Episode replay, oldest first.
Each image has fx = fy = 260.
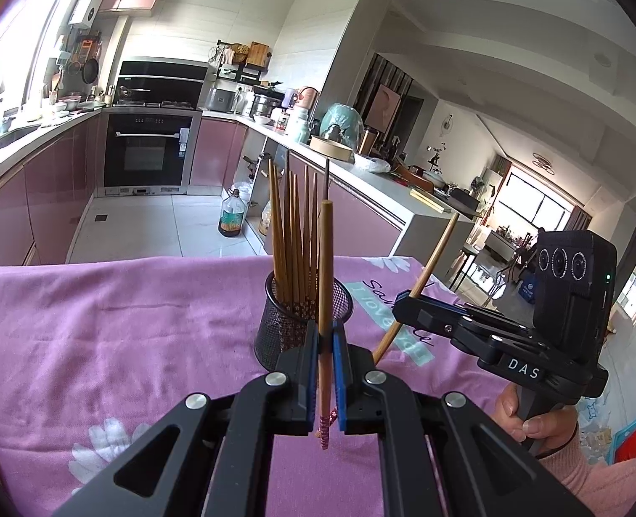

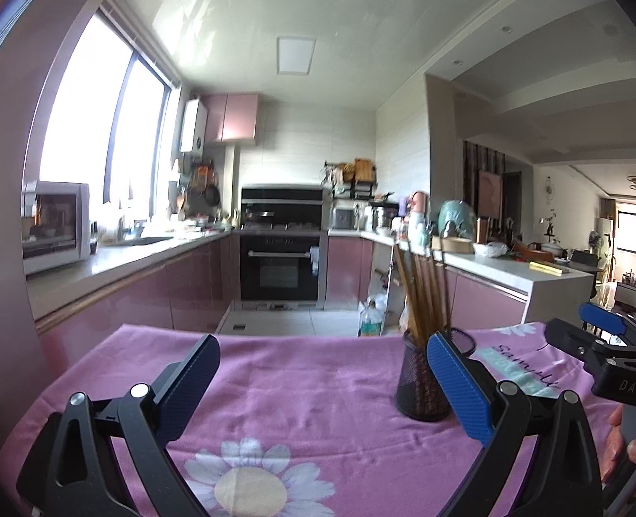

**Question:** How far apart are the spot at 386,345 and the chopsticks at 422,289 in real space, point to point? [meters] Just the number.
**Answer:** 0.15

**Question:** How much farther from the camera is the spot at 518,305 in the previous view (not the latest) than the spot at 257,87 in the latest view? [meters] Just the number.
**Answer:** 0.74

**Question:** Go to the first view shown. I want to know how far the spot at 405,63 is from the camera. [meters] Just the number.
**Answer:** 2.88

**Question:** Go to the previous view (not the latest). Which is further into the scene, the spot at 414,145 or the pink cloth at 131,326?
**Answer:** spot at 414,145

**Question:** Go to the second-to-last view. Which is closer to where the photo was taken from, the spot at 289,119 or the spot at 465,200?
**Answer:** spot at 289,119

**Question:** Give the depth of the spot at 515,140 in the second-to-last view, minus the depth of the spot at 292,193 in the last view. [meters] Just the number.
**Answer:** 0.78

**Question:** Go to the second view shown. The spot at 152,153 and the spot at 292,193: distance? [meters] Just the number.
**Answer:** 1.53

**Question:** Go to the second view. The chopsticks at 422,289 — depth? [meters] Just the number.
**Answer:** 0.32

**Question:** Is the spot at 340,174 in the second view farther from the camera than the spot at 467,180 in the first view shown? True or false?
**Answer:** false

